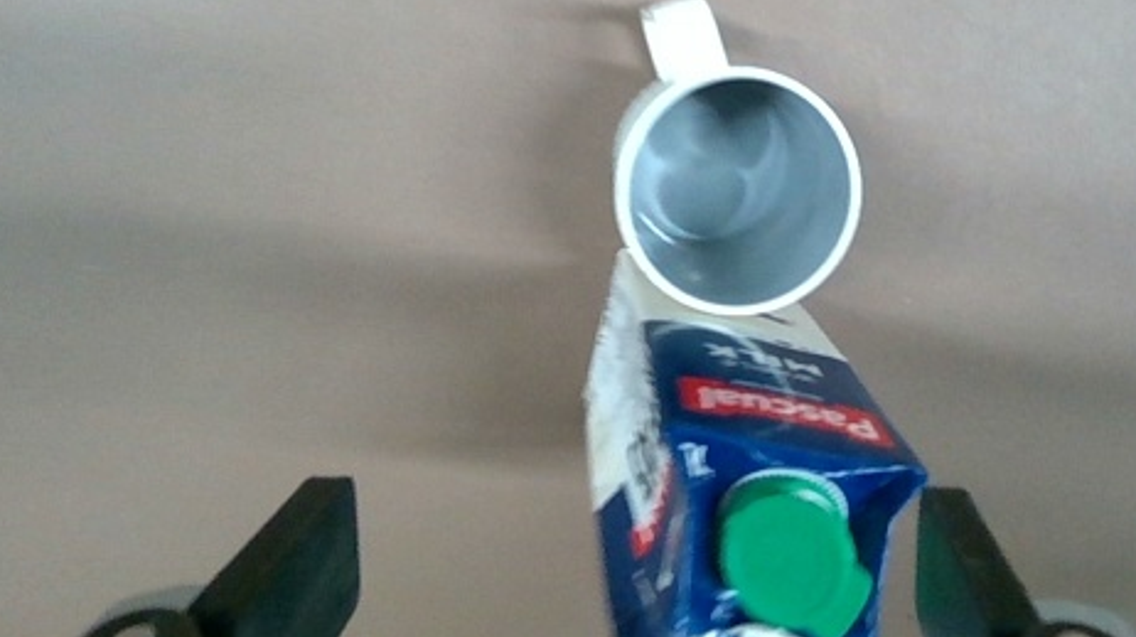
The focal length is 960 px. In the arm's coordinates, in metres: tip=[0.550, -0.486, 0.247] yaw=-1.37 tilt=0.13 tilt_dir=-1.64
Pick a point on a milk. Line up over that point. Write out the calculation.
Milk: pixel (753, 549)
Spot straight below the gripper: (602, 253)
Error right in the image ≈ 0.027 m
Error up in the image ≈ -0.027 m
Image right, in the arm's axes = (cos(yaw), sin(yaw)) = (cos(-1.37), sin(-1.37)) = (0.199, -0.980)
Image up, in the arm's axes = (-sin(yaw), cos(yaw)) = (0.980, 0.199)
Move = error right * image right + error up * image up = 0.027 * (0.199, -0.980) + (-0.027) * (0.980, 0.199) = (-0.021, -0.032) m
Target = tip + move = (0.550, -0.486) + (-0.021, -0.032) = (0.529, -0.518) m
Distance to move = sqrt((-0.021)^2 + (-0.032)^2) = 0.038 m
Lined up already (within 0.02 m)? 0.038 >= 0.02, so no
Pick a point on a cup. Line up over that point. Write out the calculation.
Cup: pixel (736, 190)
Spot straight below the gripper: (602, 253)
Error right in the image ≈ 0.058 m
Error up in the image ≈ 0.025 m
Image right, in the arm's axes = (cos(yaw), sin(yaw)) = (cos(-1.37), sin(-1.37)) = (0.199, -0.980)
Image up, in the arm's axes = (-sin(yaw), cos(yaw)) = (0.980, 0.199)
Move = error right * image right + error up * image up = 0.058 * (0.199, -0.980) + 0.025 * (0.980, 0.199) = (0.036, -0.052) m
Target = tip + move = (0.550, -0.486) + (0.036, -0.052) = (0.586, -0.538) m
Distance to move = sqrt(0.036^2 + (-0.052)^2) = 0.063 m
Lined up already (within 0.02 m)? 0.063 >= 0.02, so no
